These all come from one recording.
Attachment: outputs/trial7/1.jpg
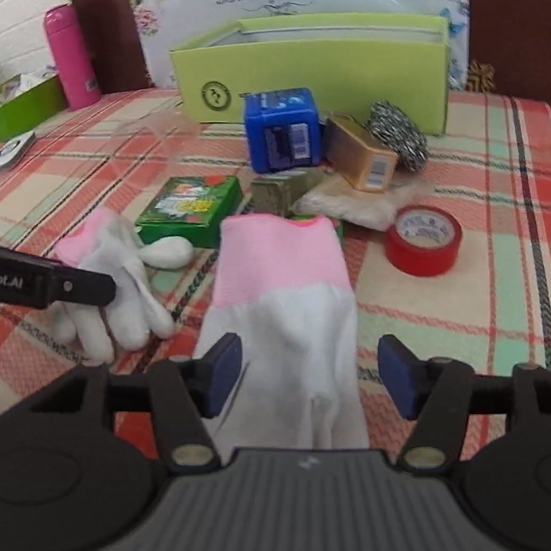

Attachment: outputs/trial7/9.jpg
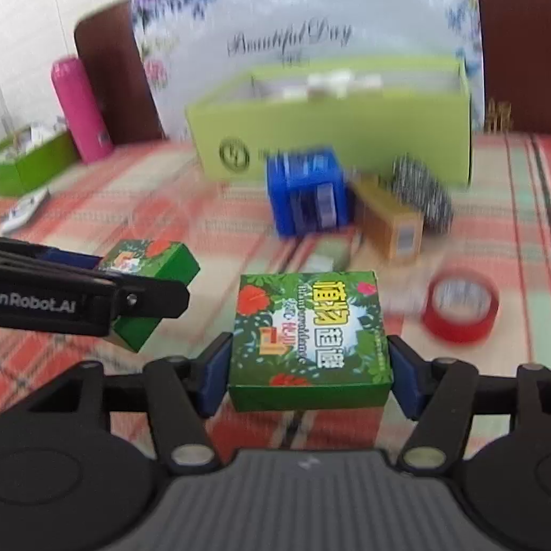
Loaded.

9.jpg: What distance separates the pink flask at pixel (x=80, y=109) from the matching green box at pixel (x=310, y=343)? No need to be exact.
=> 65 centimetres
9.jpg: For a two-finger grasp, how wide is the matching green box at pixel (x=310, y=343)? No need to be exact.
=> 5 centimetres
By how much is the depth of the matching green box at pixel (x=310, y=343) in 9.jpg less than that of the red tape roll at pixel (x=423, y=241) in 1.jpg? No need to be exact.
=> 10 centimetres
